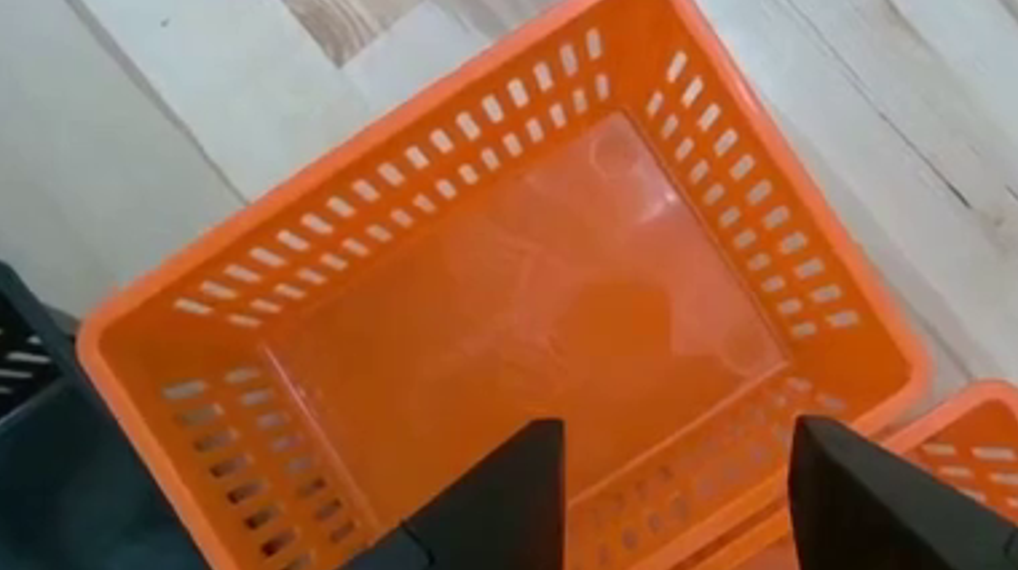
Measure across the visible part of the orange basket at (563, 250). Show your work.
Physical size ~ 14.5 cm
Opposite edges: (216, 569), (804, 177)
Size in pixels = sqrt((804 - 216)**2 + (569 - 177)**2) = 707 px
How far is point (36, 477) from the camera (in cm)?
24.1
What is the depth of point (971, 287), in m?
0.241
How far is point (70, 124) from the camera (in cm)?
24.4
